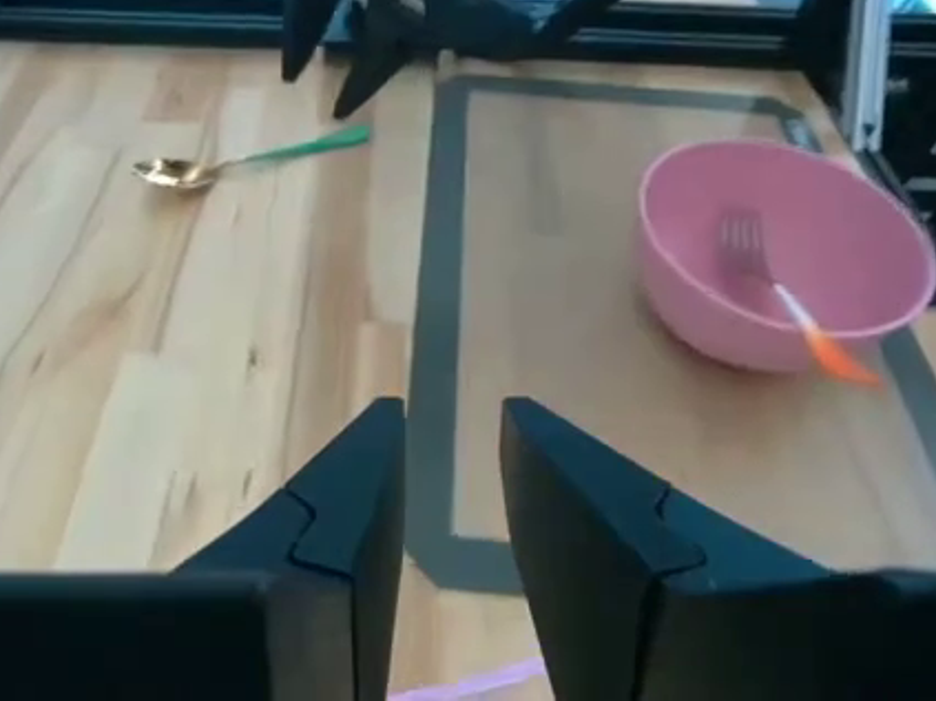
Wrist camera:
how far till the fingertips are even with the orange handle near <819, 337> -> ~211 millimetres
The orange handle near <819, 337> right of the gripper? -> yes
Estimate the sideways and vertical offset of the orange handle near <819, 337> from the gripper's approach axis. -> right 188 millimetres; down 70 millimetres
